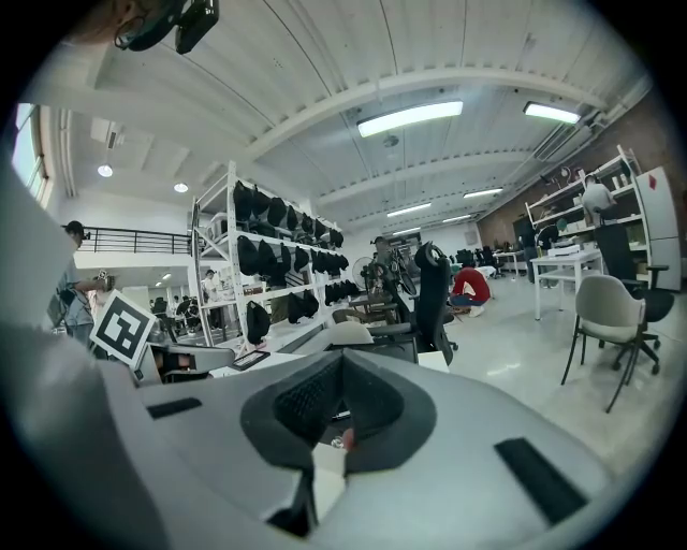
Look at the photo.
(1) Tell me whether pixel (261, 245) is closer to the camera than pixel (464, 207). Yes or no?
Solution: Yes
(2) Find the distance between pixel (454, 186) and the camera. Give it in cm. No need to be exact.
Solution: 342
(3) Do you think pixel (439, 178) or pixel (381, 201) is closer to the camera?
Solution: pixel (439, 178)
